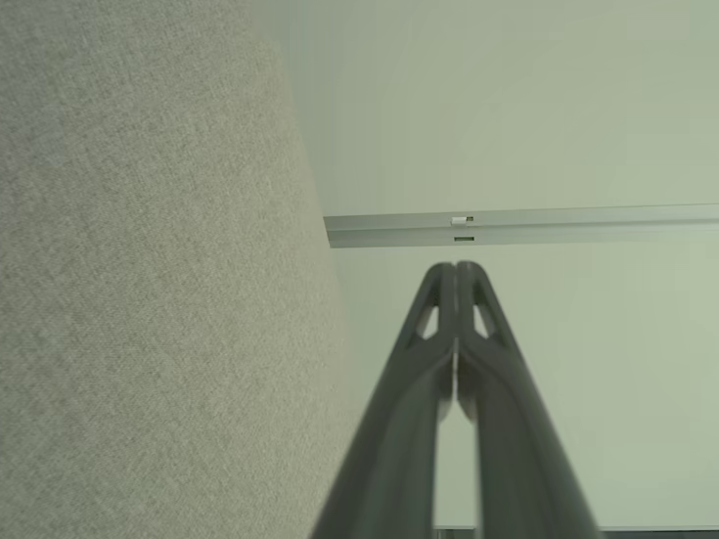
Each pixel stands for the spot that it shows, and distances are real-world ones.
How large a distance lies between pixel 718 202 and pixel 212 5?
734mm

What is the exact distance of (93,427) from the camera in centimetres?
19.4

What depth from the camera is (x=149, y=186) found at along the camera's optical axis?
0.220 metres

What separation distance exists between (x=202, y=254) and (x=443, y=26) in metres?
0.512

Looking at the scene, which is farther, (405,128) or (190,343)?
(405,128)

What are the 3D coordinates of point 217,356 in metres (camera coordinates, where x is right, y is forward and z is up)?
(-0.073, 0.269, -0.046)

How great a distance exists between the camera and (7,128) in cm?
16.1

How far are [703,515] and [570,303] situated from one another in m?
0.736

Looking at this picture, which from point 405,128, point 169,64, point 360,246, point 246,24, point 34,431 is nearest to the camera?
point 34,431

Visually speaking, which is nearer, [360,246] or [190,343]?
[190,343]

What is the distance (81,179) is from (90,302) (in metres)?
0.045

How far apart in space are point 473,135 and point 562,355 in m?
0.465

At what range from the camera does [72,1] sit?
0.182 metres

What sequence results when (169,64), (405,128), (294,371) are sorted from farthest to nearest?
(405,128) → (294,371) → (169,64)

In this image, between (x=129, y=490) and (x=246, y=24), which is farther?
(x=246, y=24)

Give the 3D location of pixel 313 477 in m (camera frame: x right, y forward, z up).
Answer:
(-0.034, 0.394, -0.165)

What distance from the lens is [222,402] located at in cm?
27.2

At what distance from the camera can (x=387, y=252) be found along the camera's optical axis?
847 millimetres

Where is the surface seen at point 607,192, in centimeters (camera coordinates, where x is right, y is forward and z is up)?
(38.5, 68.0, 12.0)

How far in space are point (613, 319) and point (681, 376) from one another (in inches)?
7.96

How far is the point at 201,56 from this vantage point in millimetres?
258

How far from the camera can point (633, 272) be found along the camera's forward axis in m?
0.740

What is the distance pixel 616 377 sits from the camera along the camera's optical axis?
861mm
